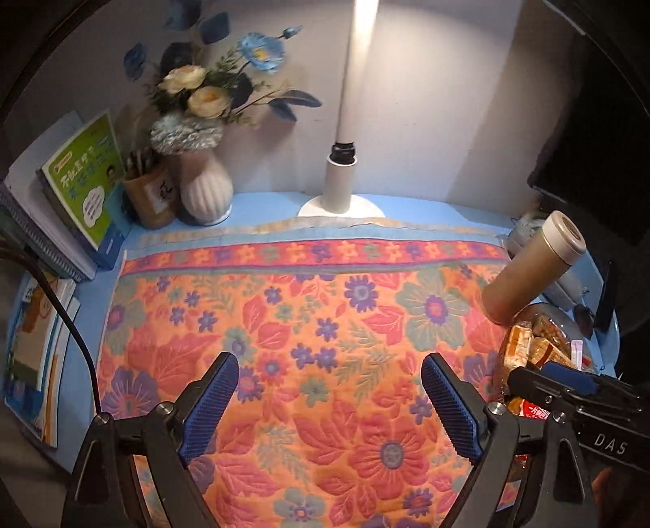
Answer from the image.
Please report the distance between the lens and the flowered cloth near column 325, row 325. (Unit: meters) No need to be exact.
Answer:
0.32 m
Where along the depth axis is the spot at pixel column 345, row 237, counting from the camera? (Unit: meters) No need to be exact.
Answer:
0.37 m
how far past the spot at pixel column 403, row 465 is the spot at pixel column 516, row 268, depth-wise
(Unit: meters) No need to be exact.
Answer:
0.04 m
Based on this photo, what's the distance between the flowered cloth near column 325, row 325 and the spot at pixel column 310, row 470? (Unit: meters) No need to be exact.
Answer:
0.18 m
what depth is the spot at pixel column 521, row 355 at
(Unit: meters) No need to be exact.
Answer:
0.23 m
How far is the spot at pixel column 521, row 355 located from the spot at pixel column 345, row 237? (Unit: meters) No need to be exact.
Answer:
0.30 m
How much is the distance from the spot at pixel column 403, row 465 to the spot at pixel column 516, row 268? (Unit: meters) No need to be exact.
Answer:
0.30 m
